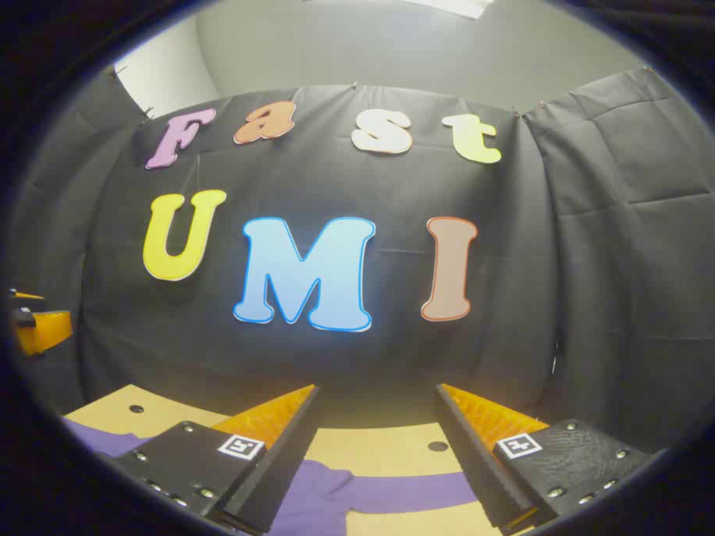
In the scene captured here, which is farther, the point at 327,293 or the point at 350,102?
the point at 350,102

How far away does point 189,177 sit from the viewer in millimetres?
651

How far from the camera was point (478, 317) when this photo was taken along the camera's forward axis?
0.649 m

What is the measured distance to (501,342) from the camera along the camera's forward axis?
61.0 cm

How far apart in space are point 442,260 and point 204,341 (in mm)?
697

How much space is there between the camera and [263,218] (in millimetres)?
620

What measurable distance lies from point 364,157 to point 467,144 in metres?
0.360

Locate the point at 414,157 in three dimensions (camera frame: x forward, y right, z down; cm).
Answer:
(67.7, 16.3, -38.0)

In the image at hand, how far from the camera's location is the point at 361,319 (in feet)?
1.970

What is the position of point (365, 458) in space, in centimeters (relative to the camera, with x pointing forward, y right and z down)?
(42.6, 0.3, 50.7)

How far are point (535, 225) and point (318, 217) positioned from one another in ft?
2.117

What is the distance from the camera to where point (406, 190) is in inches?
25.86

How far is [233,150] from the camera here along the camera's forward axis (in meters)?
0.673

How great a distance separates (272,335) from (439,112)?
982mm

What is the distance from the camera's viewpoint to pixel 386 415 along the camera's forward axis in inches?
23.55

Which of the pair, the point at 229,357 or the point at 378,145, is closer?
the point at 229,357

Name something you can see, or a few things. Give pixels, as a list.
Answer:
- sleeve (405, 491)
